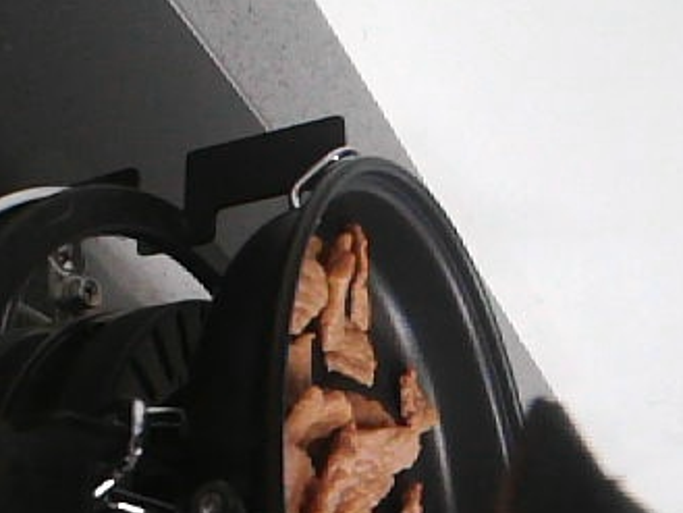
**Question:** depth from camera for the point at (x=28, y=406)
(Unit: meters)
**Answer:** 0.197

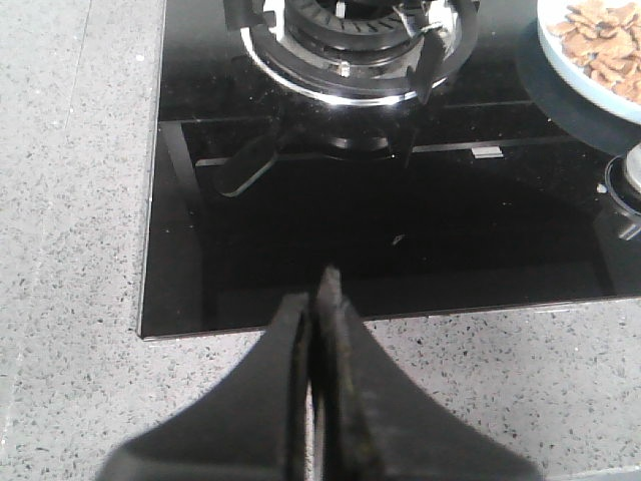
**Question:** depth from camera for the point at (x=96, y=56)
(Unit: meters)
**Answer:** 0.367

